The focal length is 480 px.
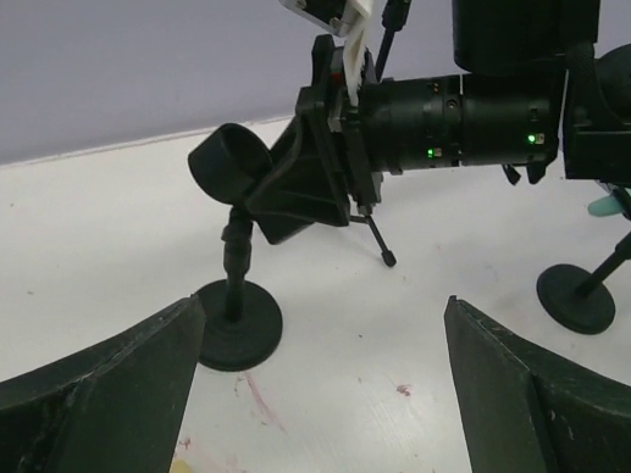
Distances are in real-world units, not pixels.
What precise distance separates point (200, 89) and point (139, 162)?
0.450 ft

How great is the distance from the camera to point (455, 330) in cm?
13.6

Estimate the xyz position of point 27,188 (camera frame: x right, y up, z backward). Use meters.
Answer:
(-0.357, 0.060, -0.613)

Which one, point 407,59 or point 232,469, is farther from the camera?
point 407,59

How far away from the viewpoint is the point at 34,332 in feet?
1.621

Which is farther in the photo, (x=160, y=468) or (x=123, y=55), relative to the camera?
(x=123, y=55)

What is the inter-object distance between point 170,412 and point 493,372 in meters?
0.082

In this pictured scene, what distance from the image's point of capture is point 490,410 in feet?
0.339

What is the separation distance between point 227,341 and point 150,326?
402 millimetres

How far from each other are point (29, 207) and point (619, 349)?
76.7 cm

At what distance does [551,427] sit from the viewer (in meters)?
0.073

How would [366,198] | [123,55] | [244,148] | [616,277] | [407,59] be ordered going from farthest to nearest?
[407,59] > [616,277] > [123,55] > [244,148] > [366,198]

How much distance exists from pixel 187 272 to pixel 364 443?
277 mm

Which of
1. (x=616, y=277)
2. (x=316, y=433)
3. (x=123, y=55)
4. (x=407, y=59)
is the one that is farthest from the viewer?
(x=407, y=59)

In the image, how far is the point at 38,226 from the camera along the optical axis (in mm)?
579

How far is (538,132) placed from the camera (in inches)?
10.28

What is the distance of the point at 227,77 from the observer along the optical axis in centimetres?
71.0

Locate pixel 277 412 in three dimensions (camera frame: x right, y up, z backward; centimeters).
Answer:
(-3.8, -17.7, -47.8)

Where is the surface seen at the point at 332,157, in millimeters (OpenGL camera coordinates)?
(11, 47, -287)

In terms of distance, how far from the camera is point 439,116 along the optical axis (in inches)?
10.74

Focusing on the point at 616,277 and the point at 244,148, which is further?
the point at 616,277

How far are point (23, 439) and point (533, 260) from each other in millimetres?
710

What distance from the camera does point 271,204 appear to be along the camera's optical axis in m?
0.352
